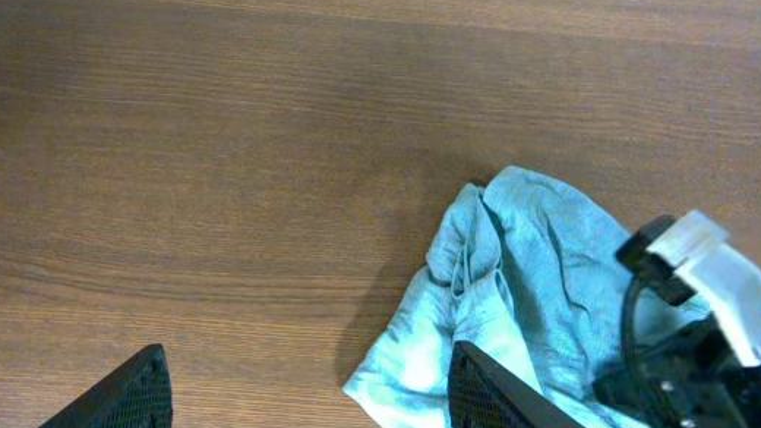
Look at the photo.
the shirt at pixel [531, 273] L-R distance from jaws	right: 17 cm
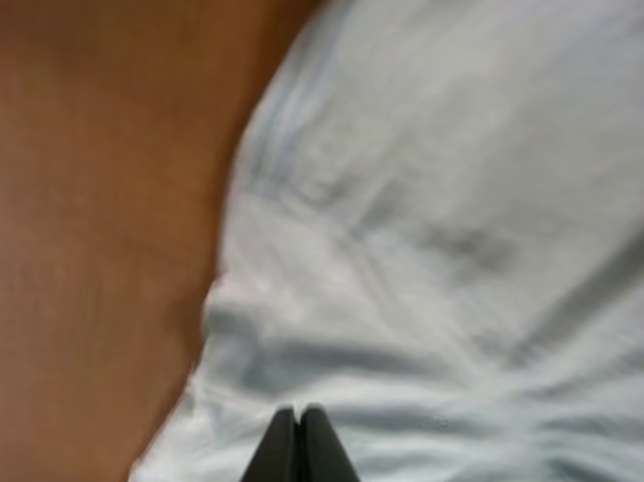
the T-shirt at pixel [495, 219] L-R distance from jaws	right: 7 cm
